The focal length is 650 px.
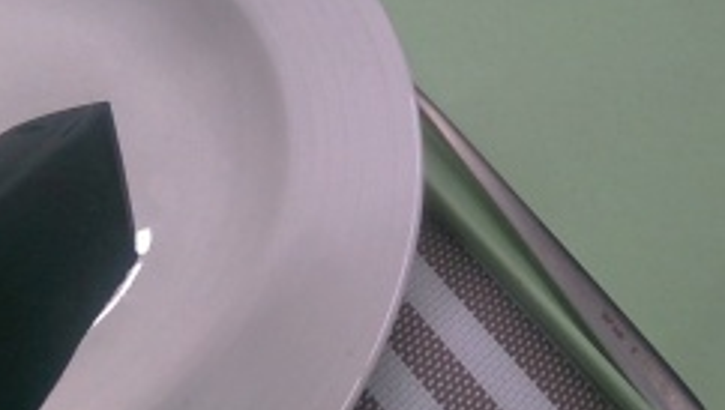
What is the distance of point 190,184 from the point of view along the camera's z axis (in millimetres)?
169

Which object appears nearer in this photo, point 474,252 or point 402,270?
point 402,270

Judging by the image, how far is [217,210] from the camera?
0.541ft

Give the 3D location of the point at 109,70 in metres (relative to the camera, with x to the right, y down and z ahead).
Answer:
(-0.068, -0.037, 0.181)

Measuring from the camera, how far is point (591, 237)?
0.184m

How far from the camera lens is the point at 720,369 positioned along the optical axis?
6.81 inches

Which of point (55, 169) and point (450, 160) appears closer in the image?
point (55, 169)

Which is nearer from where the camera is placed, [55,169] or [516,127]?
[55,169]

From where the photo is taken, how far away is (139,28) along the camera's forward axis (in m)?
0.184

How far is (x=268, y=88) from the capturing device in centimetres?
16.5

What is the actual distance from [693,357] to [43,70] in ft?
0.633

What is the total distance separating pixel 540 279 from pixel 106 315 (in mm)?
108

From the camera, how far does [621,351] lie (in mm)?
165

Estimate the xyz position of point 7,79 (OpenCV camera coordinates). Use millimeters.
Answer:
(-93, -33, 177)

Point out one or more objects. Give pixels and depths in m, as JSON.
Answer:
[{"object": "white plate", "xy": [232, 127], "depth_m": 0.170}, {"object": "fork handle", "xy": [564, 276], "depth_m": 0.172}]

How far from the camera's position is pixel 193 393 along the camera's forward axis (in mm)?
131
